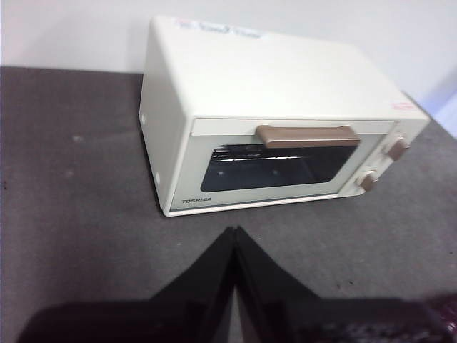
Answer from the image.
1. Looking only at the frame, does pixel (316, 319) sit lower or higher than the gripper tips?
lower
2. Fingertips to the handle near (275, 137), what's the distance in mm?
236
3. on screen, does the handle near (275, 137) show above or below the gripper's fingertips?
above
